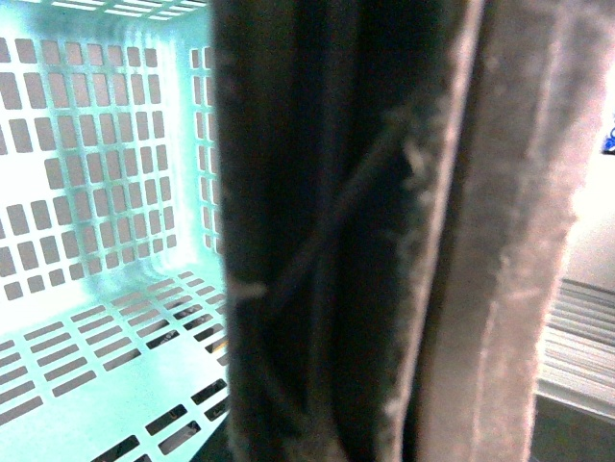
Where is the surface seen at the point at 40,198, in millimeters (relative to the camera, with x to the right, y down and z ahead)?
(-176, -25, 252)

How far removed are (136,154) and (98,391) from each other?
17.0 centimetres

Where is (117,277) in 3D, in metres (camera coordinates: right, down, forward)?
(-0.152, 0.033, 0.306)

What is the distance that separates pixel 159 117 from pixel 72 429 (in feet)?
0.716

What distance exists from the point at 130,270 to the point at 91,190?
74 mm

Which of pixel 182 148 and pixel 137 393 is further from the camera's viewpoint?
pixel 182 148

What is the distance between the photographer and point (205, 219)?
0.335 metres

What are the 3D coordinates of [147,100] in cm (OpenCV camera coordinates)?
(-12.1, -10.3, 29.0)

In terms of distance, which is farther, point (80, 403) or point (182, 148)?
point (182, 148)

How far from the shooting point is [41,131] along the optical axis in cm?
24.2

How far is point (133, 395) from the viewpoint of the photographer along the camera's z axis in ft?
0.743

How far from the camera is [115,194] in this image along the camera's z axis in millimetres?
290

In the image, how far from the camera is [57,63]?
238mm

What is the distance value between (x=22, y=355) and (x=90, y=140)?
0.151 meters

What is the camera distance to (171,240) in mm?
335

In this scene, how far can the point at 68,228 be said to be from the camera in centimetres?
27.1

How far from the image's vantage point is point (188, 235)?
13.49 inches

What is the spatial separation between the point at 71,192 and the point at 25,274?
65 mm

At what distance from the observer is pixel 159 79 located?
29.0cm

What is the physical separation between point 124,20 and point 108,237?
0.153 m

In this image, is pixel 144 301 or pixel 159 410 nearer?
pixel 159 410
